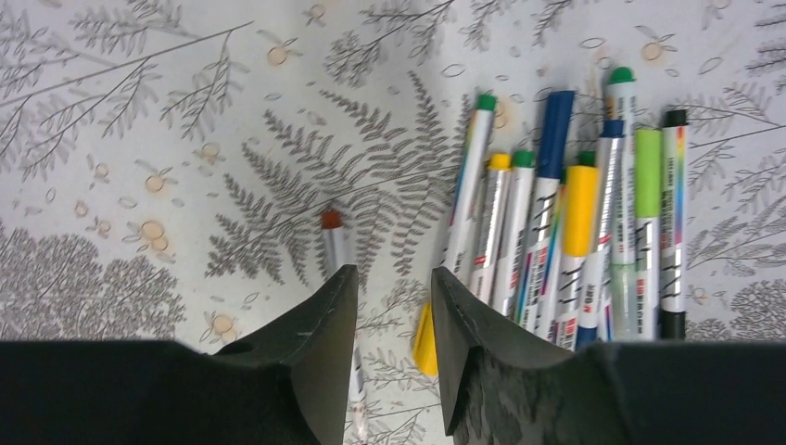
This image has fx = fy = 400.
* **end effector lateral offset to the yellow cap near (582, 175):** 0.083 meters to the right
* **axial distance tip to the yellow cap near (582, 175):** 0.049 meters
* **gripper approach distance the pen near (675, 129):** 0.072 meters
